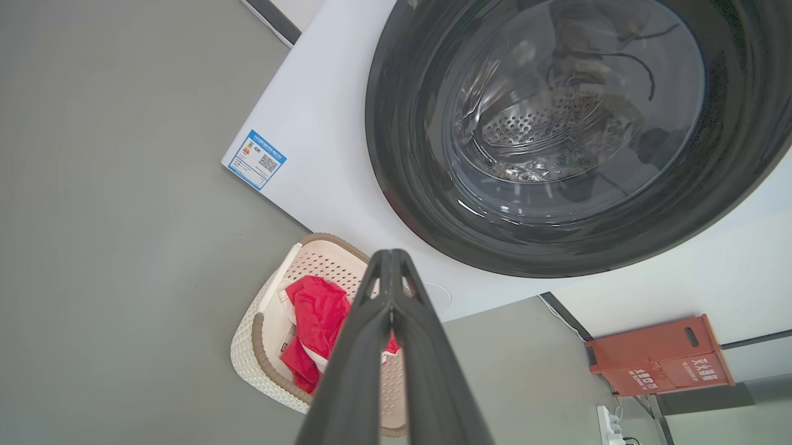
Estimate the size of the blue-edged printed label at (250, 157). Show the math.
True span ≈ 7.5 cm
Opposite edges: (239, 147), (272, 175)
Span in pixels = √((272 - 239)² + (175 - 147)²) = 43 px
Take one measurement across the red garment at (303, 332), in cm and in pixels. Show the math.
True span ≈ 16.3 cm
Opposite edges: (289, 366), (325, 281)
Span in pixels = √((325 - 289)² + (366 - 281)²) = 92 px
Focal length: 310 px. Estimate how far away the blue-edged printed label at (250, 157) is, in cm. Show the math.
Distance = focal length · true span / span in pixels = 310 · 7.5 / 43 = 54.1 cm
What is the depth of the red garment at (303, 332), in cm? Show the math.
Distance = focal length · true span / span in pixels = 310 · 16.3 / 92 = 54.9 cm
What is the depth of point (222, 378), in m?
0.446
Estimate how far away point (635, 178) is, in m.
0.445
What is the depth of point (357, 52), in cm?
41.3
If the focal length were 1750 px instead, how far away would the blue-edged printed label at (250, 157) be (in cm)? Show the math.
Distance = focal length · true span / span in pixels = 1750 · 7.5 / 43 = 305.2 cm
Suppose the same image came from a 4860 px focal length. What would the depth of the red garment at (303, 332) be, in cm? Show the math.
Distance = focal length · true span / span in pixels = 4860 · 16.3 / 92 = 861.1 cm
